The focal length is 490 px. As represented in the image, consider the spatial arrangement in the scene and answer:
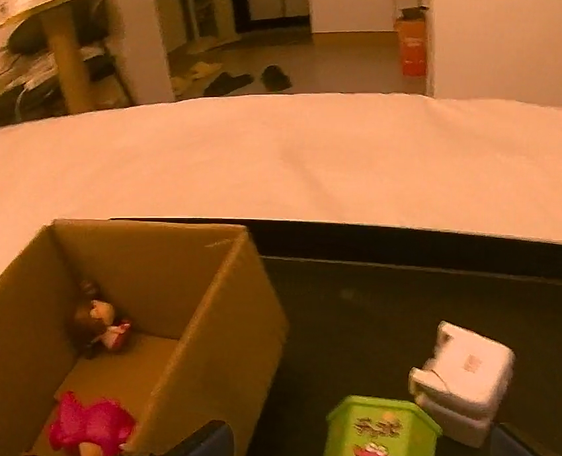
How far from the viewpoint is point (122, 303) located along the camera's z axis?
0.305 meters

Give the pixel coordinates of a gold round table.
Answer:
(61,7)

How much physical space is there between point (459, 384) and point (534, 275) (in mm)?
136

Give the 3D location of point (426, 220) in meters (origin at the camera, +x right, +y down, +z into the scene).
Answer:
(0.118, -0.008, 0.394)

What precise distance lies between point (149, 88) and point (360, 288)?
69.88 inches

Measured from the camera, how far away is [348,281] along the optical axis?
0.333m

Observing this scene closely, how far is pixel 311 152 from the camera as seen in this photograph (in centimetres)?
53.2

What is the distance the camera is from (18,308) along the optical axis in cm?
26.5

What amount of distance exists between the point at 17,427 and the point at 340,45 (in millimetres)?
2613

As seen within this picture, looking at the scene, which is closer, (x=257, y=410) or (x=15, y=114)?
(x=257, y=410)

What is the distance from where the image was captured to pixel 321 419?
251 mm

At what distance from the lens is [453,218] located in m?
0.390

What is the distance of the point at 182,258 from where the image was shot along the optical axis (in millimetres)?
263

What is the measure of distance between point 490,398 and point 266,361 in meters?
0.111

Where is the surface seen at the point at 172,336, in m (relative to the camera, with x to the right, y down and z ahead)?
(-0.070, 0.067, 0.305)

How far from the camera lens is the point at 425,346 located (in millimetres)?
276

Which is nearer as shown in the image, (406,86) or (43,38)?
(43,38)

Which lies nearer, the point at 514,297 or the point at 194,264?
the point at 194,264
